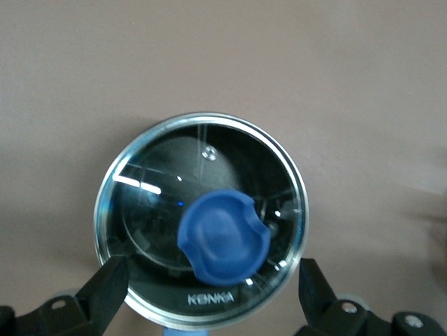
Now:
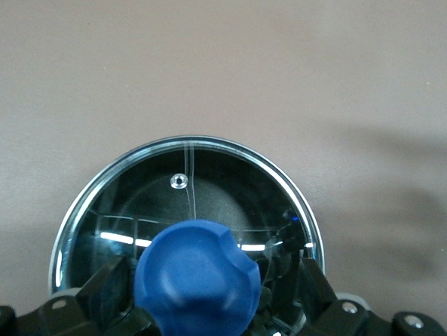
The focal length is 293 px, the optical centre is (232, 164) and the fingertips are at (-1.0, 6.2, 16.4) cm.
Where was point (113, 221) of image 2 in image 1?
[141, 172]
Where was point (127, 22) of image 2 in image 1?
out of view
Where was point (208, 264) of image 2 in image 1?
[232, 224]
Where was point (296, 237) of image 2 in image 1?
[285, 208]
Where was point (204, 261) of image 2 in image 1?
[229, 222]
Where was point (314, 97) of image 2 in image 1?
[316, 88]
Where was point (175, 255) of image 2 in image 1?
[209, 214]
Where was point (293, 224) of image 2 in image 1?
[285, 198]
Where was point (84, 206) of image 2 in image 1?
[124, 160]
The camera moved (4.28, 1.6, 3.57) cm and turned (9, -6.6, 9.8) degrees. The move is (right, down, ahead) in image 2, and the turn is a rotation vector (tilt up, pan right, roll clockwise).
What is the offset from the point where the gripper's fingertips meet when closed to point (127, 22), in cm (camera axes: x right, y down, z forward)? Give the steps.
In image 1: out of view, so can't triangulate
Estimated depth ~ 30.2 cm
Right of the camera = (x - centre x) * depth / focal length = (127 - 232) * 30.2 / 293 = -10.8 cm
Down from the camera = (y - centre y) * depth / focal length = (22 - 164) * 30.2 / 293 = -14.6 cm
Offset = (right, down, depth) - fingertips = (-10.8, -14.6, 30.2) - (-1.0, 6.2, 16.4) = (-9.8, -20.8, 13.8) cm
Would closing now pinch that exact spot? no
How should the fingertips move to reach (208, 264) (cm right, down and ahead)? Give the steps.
In image 1: (232, 224)
Lens distortion: small
With the camera's turn undone = (232, 224) rotated by (-9, 6.6, -9.8) degrees = (282, 271)
Disparity in x = 282 - 208 = 74 px
Pixels from centre = 282 - 232 = 50 px
Depth = (focal length * move right - pixels from centre * move ahead) / disparity = (293 * 4.28 - 50 * 3.57) / 74 = (1254.04 - 178.5) / 74 = 1075.54 / 74 = 14.5 cm
Right of the camera = (x - centre x) * depth / focal length = (208 - 232) * 14.5 / 293 = -1.2 cm
Down from the camera = (y - centre y) * depth / focal length = (264 - 164) * 14.5 / 293 = 4.9 cm
Offset = (right, down, depth) - fingertips = (-1.2, 4.9, 14.5) - (-1.0, 6.2, 16.4) = (-0.2, -1.3, -1.9) cm
Would closing now pinch that exact spot? maybe
